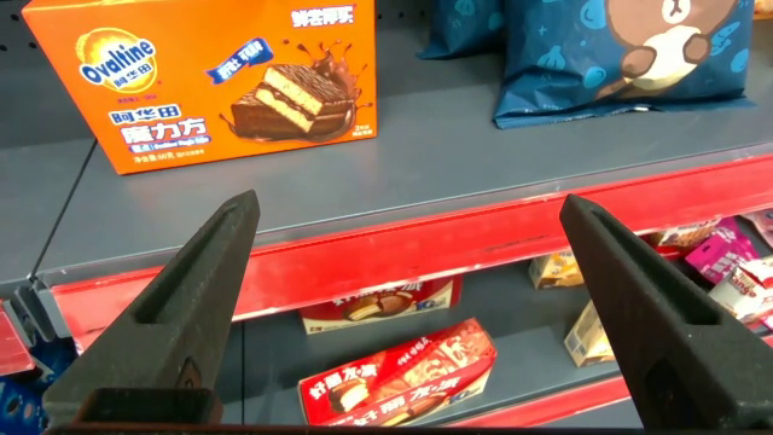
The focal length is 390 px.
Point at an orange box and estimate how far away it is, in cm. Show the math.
Position in the image: (205, 85)
Edges: (65, 87), (376, 87)
Size in pixels = 376 - 65 = 311 px
Actual size ~ 18.2 cm
Depth = focal length * actual size / size in pixels = 390 * 18.2 / 311 = 22.8 cm
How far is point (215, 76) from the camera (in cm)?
23.7
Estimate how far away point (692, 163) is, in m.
0.268
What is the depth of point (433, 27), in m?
0.450
